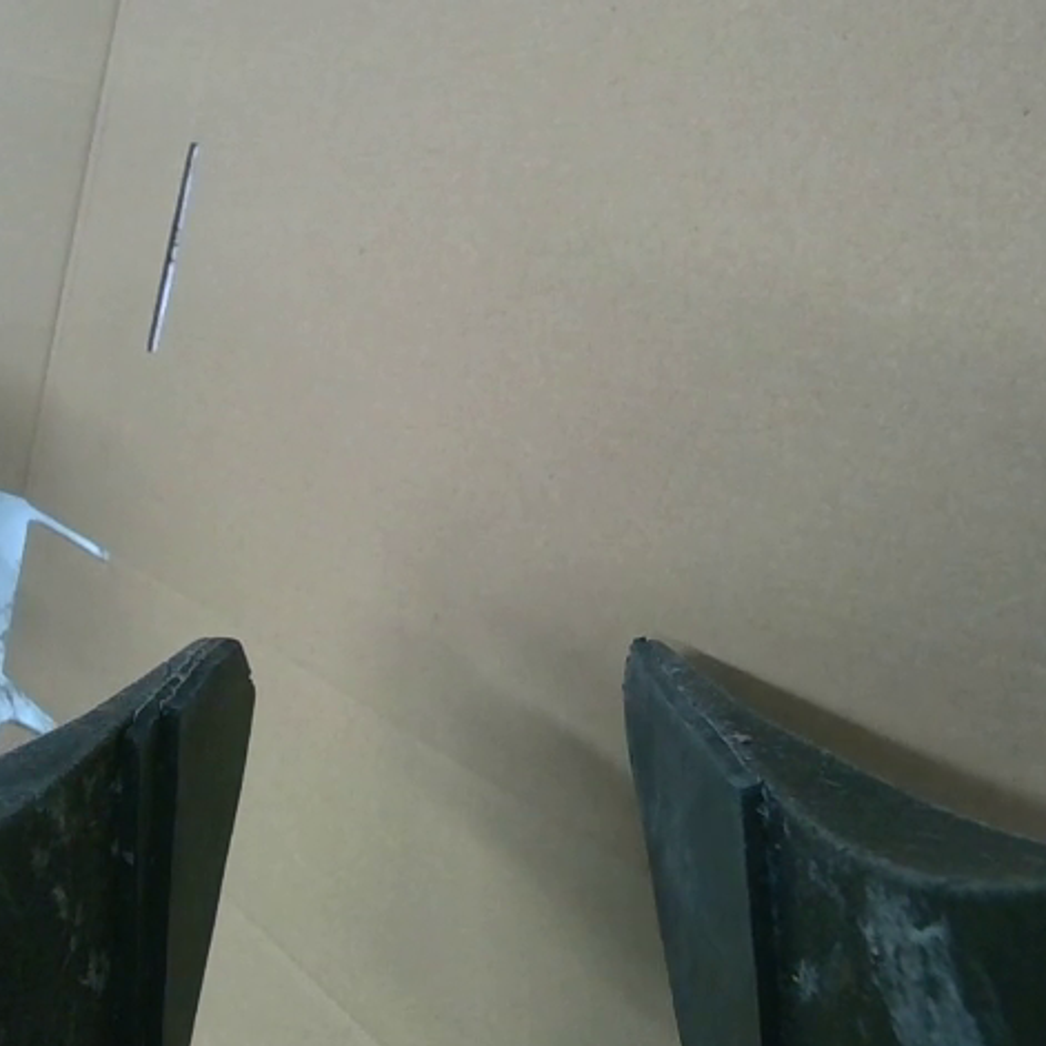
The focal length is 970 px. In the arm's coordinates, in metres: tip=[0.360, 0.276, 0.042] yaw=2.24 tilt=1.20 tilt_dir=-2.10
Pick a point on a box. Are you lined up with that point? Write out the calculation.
Box: pixel (753, 332)
Going straight down, the gripper lands at: (549, 667)
Gap right in the picture ≈ 0.043 m
Gap up in the picture ≈ 0.050 m
Picture right, in the arm's axes = (cos(yaw), sin(yaw)) = (cos(2.24), sin(2.24)) = (-0.620, 0.784)
Picture up, in the arm's axes = (-sin(yaw), cos(yaw)) = (-0.784, -0.620)
Move = gap right * picture right + gap up * picture up = 0.043 * (-0.620, 0.784) + 0.050 * (-0.784, -0.620) = (-0.066, 0.003) m
Target = tip + move = (0.360, 0.276) + (-0.066, 0.003) = (0.294, 0.279) m
Distance to move = sqrt((-0.066)^2 + 0.003^2) = 0.066 m
Lined up (within 0.02 m)? 0.066 >= 0.02, so no
